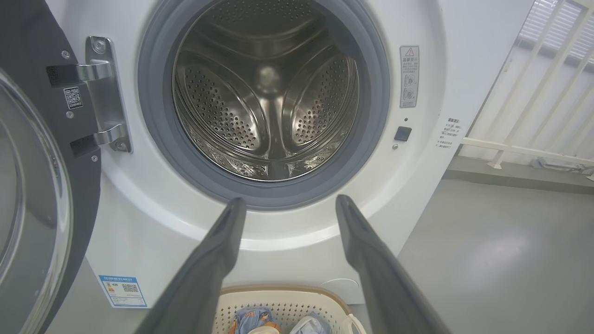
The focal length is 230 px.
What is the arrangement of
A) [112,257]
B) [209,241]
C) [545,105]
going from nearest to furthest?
[209,241]
[112,257]
[545,105]

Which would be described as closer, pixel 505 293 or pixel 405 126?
pixel 405 126

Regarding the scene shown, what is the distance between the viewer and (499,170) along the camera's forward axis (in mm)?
1495

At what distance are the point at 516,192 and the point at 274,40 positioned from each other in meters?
1.738

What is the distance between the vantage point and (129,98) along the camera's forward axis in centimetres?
27.8

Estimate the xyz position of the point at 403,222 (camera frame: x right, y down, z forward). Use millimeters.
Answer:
(200, 81, 430)

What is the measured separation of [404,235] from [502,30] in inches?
13.98

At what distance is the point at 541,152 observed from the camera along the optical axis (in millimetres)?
1538

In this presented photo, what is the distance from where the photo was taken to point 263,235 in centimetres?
42.3

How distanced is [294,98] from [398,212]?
0.414m

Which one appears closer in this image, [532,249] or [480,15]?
[480,15]

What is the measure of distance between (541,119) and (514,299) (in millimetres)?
1373

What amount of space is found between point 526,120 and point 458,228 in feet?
3.484

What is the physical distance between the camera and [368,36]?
0.275m

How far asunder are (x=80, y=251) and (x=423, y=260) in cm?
89.4

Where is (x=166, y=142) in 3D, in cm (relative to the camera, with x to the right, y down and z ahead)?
(-18.3, -5.2, 31.3)

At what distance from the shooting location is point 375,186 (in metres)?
0.396

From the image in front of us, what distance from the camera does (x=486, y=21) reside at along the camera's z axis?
266 millimetres

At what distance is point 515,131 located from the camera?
1432 mm

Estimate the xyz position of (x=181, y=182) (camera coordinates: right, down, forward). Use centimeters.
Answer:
(-17.9, 0.4, 34.9)

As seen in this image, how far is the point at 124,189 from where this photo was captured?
1.073ft

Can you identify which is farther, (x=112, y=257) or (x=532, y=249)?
(x=532, y=249)

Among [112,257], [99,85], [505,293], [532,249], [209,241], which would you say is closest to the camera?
[209,241]
